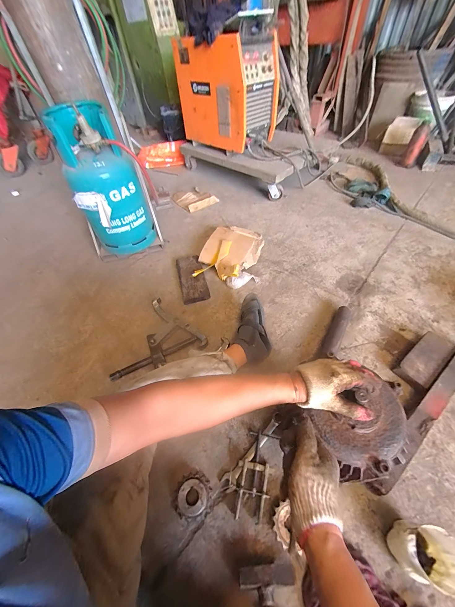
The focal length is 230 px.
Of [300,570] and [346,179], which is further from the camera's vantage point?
[346,179]

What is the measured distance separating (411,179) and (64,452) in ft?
7.898

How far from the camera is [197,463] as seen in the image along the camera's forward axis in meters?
0.654

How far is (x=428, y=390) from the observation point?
2.331 feet

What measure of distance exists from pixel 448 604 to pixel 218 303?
38.11 inches

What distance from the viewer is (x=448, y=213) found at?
54.62 inches

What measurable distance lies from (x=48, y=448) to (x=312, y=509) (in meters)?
0.304

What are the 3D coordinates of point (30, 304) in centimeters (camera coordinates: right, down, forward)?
(-95.4, 0.4, 112.3)

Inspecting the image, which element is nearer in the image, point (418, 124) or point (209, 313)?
point (209, 313)

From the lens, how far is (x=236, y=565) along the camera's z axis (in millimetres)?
530

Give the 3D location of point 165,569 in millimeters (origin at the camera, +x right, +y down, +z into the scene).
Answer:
(-140, 604, 525)

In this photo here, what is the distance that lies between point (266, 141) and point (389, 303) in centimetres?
140.8

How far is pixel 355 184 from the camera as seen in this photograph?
1.567 m

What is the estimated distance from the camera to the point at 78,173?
37.11 inches

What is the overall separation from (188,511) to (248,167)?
1834mm

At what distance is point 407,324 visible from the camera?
36.08 inches

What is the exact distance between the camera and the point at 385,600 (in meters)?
0.448

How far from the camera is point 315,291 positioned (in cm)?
104.3

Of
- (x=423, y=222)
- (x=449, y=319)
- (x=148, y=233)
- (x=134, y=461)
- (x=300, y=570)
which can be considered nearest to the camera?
(x=134, y=461)

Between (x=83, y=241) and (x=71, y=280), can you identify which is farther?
(x=83, y=241)

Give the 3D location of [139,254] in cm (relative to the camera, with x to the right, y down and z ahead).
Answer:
(-48.4, -26.8, 127.3)

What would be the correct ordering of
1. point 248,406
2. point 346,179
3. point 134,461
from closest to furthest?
1. point 248,406
2. point 134,461
3. point 346,179

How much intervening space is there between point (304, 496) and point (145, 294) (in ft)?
3.304
